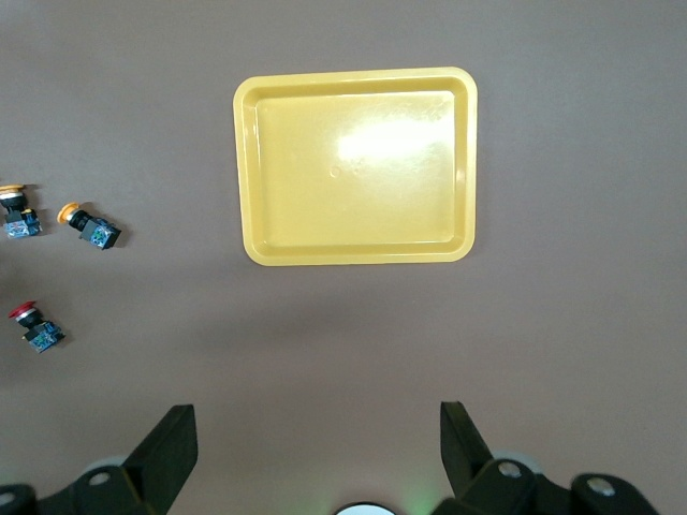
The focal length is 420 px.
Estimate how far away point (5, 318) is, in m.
0.68
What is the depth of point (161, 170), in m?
0.62
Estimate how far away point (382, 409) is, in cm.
66.9
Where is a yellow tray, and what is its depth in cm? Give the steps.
Pixel: (356, 160)
Edges: (238, 169), (475, 163)
Size in the image = sqrt((475 - 238)**2 + (169 - 163)**2) = 237 px
Physical size ~ 33.3 cm
Depth = focal length * physical size / size in the image = 420 * 33.3 / 237 = 59.0 cm
